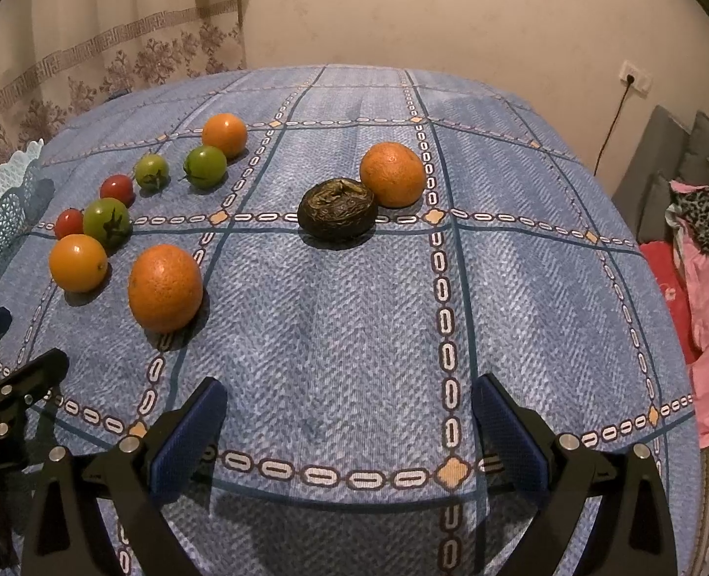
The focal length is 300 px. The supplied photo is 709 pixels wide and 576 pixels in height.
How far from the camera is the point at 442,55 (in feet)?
2.600

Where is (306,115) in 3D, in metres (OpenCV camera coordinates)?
(-0.045, -0.163, 0.250)

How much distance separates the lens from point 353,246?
0.504 feet

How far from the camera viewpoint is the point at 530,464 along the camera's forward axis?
2.40 inches

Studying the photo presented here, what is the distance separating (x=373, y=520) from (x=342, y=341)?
7.2cm

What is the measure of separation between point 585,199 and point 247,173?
10.76 inches

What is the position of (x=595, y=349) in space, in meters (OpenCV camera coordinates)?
(0.120, 0.030, 0.112)

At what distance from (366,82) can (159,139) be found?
260 mm

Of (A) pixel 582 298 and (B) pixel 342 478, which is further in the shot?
(A) pixel 582 298

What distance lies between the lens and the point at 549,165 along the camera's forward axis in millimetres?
219

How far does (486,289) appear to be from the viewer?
0.134 m

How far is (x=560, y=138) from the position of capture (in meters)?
0.269

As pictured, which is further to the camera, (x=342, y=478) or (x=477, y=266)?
(x=477, y=266)

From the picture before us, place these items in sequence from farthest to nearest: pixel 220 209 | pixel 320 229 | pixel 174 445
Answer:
1. pixel 220 209
2. pixel 320 229
3. pixel 174 445

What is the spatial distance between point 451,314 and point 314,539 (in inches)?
4.20

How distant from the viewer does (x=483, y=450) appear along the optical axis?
9.4cm

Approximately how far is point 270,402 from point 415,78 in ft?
1.412

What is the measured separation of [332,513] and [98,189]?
0.996 ft

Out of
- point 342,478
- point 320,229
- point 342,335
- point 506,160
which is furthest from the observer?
point 506,160

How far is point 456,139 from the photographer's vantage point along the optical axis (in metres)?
0.219

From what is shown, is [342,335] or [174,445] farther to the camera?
[342,335]

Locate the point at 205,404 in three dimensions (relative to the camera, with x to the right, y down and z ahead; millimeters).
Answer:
(-50, 39, 87)

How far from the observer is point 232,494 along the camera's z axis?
0.275ft
